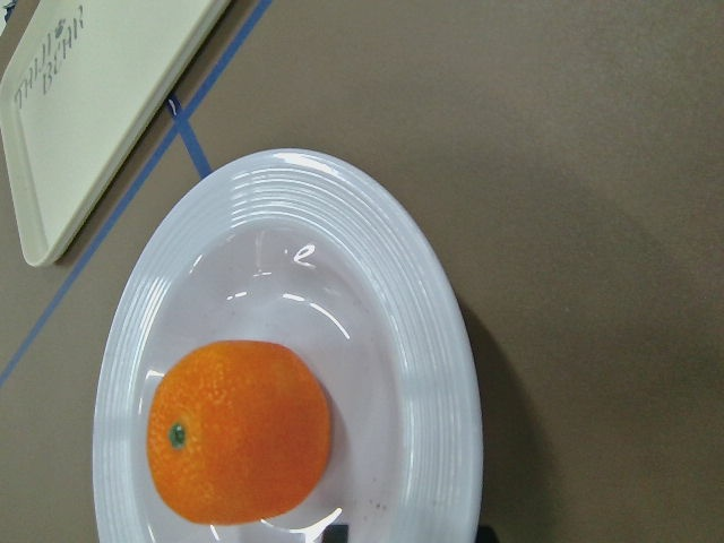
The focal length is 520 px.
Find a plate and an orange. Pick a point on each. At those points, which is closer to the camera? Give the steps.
Plate: pixel (287, 249), depth ≈ 20.9 cm
Orange: pixel (238, 440), depth ≈ 17.3 cm
Comparison: 17.3 < 20.9
Closer to the camera: orange
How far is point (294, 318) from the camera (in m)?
0.22
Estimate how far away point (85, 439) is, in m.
0.35
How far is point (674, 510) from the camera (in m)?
0.15
